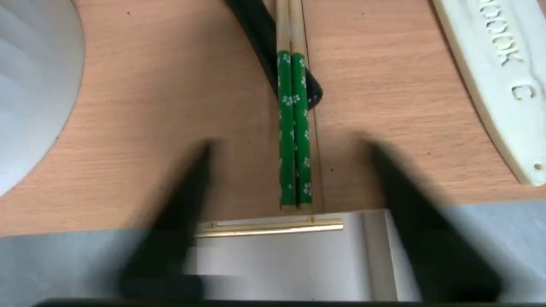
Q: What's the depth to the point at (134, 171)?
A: Approx. 0.155m.
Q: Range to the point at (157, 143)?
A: Approx. 0.157m.
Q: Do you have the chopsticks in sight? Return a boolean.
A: True
